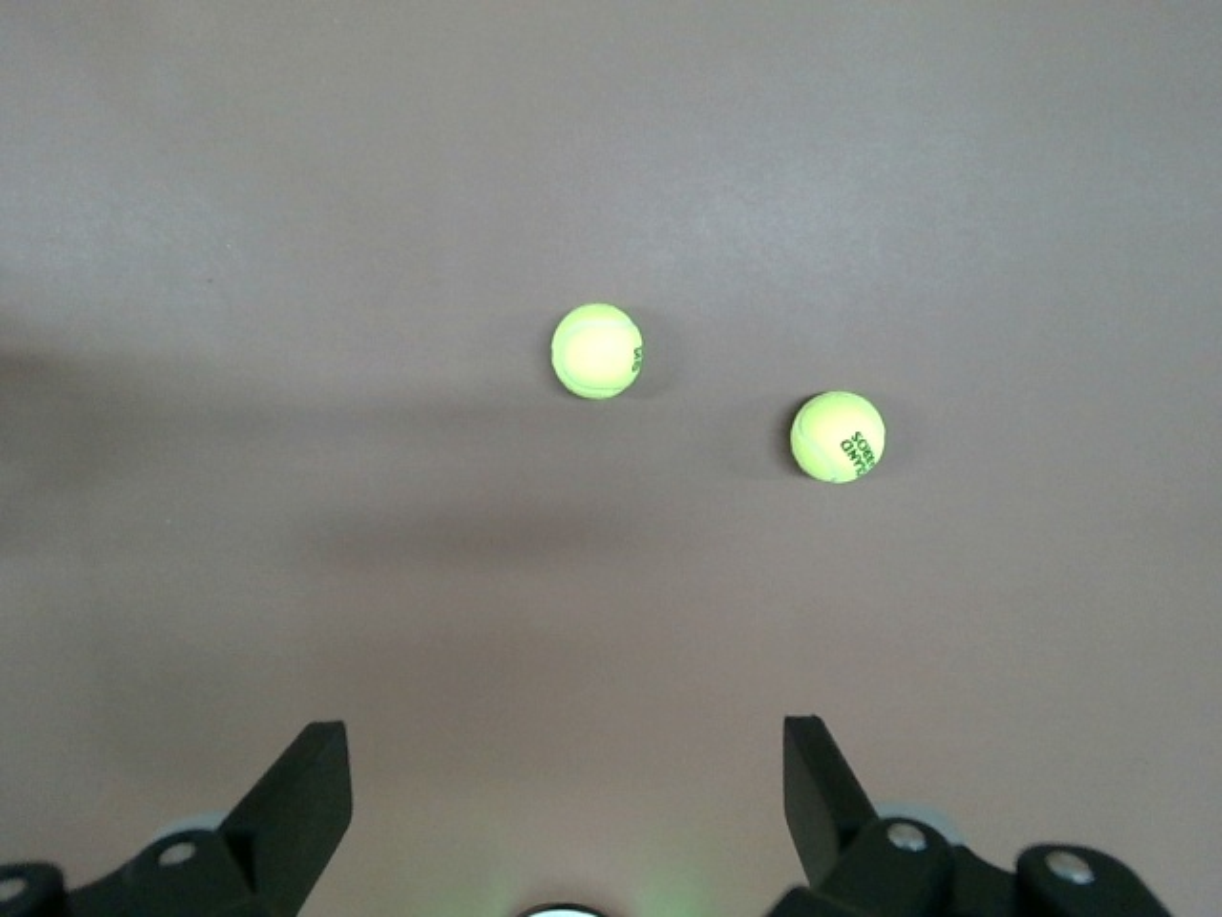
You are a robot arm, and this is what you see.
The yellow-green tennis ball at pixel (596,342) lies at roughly 52 cm from the camera.
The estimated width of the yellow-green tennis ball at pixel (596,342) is 6 cm.
